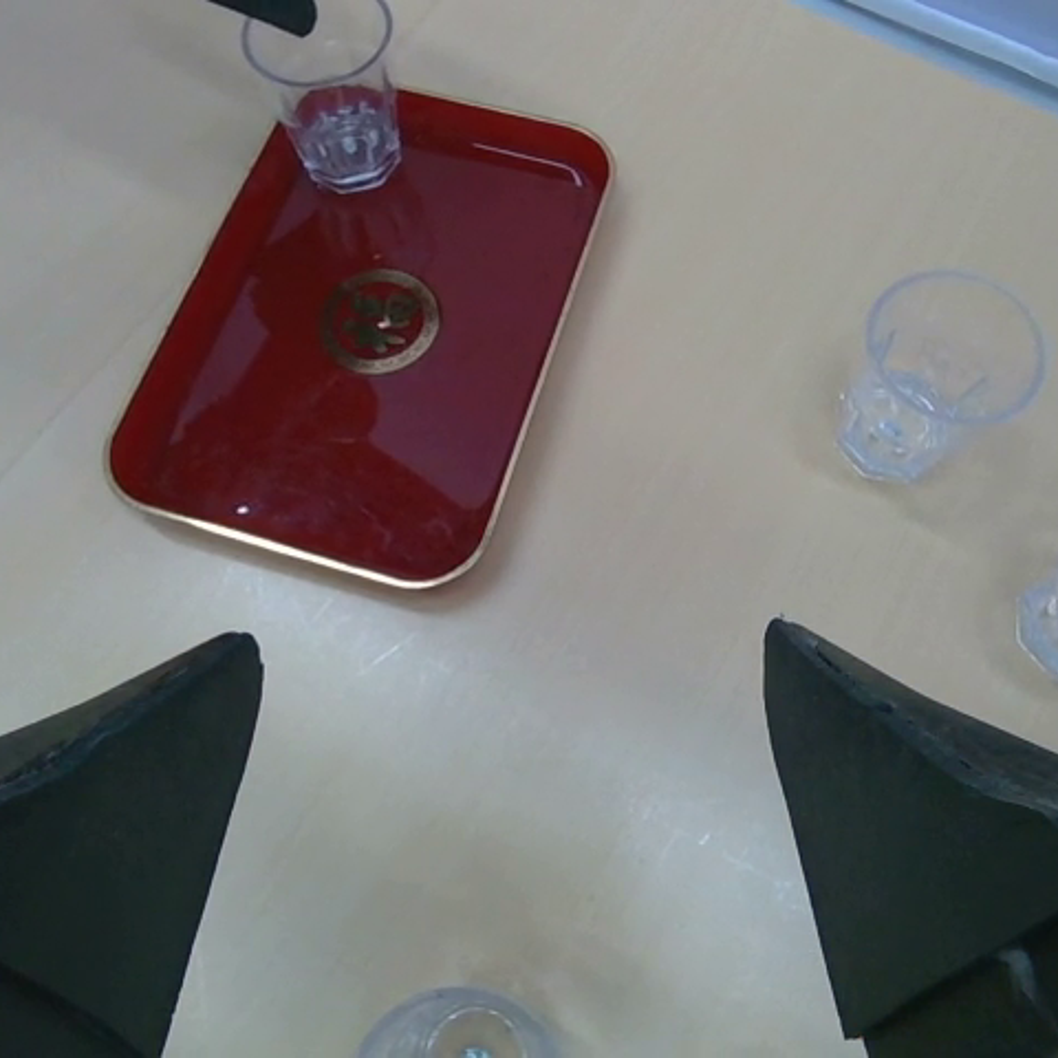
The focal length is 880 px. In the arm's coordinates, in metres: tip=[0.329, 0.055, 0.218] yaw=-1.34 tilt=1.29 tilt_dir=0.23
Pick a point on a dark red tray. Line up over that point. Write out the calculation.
Dark red tray: at (327, 413)
Spot straight below the gripper: (528, 794)
Error right in the picture ≈ -0.087 m
Error up in the picture ≈ 0.159 m
Picture right, in the arm's axes = (cos(yaw), sin(yaw)) = (cos(-1.34), sin(-1.34)) = (0.229, -0.973)
Picture up, in the arm's axes = (-sin(yaw), cos(yaw)) = (0.973, 0.229)
Move = error right × picture right + error up × picture up = -0.087 × (0.229, -0.973) + 0.159 × (0.973, 0.229) = (0.135, 0.121) m
New position = tip + move = (0.329, 0.055) + (0.135, 0.121) = (0.464, 0.176) m
Distance to move = √(0.135² + 0.121²) = 0.181 m
Lined up to begin with (within 0.02 m)? 0.181 ≥ 0.02, so no
